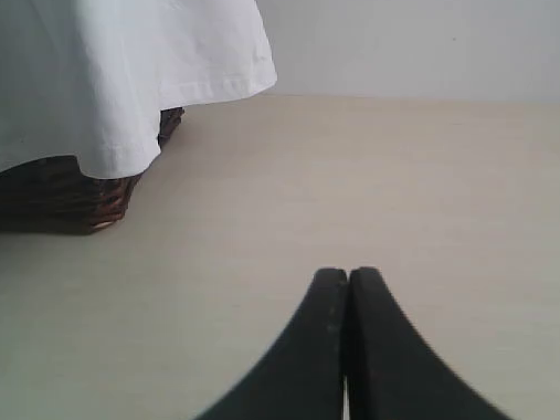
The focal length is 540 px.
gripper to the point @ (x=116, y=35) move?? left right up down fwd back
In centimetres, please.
left: 13.4 cm / up: 2.5 cm / forward: 23.4 cm

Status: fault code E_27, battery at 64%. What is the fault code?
The fault code is E_27.

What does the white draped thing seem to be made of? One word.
Fabric

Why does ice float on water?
Ice floats because it is less dense than liquid water.

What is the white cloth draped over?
The white cloth is draped over a dark brown woven basket.

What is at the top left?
White cloth over a dark basket

